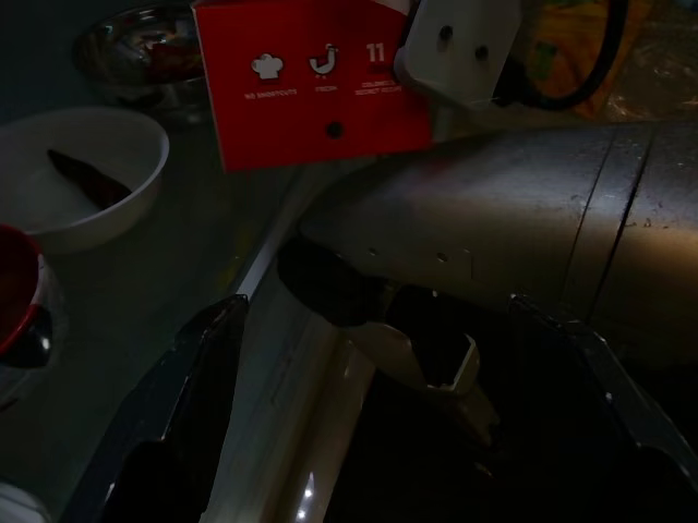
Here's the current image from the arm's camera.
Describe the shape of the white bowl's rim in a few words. Round, with a curved edge
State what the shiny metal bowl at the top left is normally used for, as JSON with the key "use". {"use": "holding or mixing food"}
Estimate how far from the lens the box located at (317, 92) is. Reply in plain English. Somewhere near 20 cm.
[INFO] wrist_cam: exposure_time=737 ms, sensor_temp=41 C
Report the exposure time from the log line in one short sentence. The exposure time is 737 ms.
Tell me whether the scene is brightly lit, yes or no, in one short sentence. No, the scene is quite dark.
